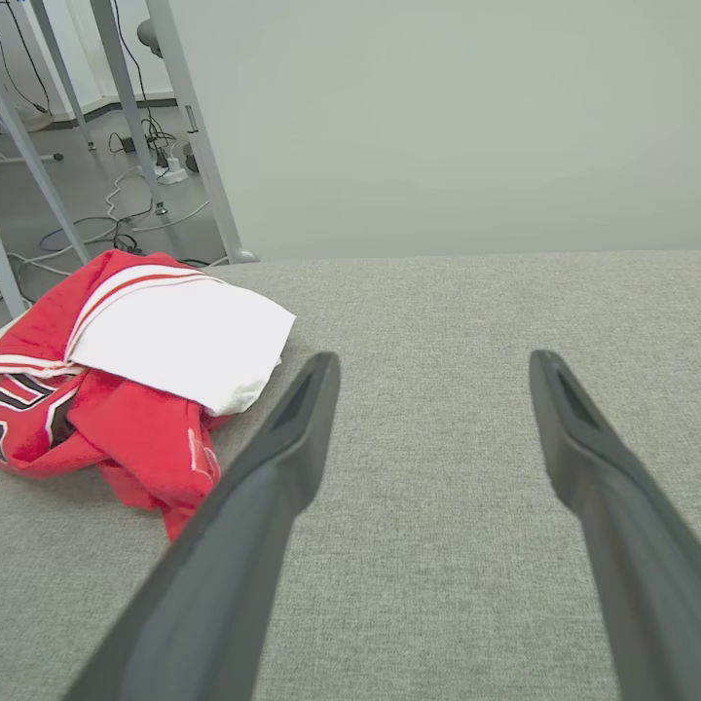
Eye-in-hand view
1. If I'm looking through this camera, how far away is the white sleeve cloth near 187,337 in cm? Leave out the unit.
27.7
2. the white sleeve cloth near 187,337, width
[cm] Leave out the unit.
10.2
3. How distant is the garment near 45,417 from the white sleeve cloth near 187,337 in cm? Leave out the unit.
8.0
4. Depth of the garment near 45,417 from the viewer in cm? Leave out the unit.
24.3
